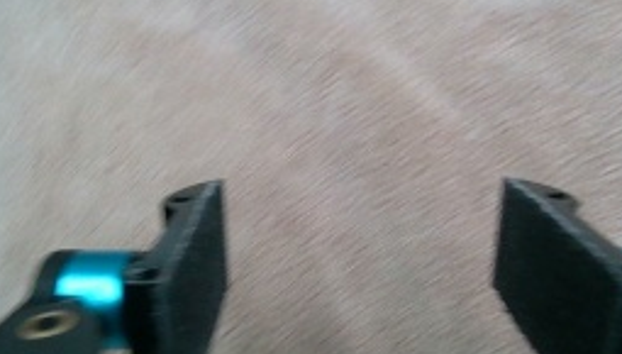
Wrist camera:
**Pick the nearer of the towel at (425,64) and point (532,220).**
Point (532,220).

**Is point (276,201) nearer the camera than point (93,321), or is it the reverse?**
Closer: point (93,321)

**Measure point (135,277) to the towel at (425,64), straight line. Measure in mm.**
They're about 154 mm apart.

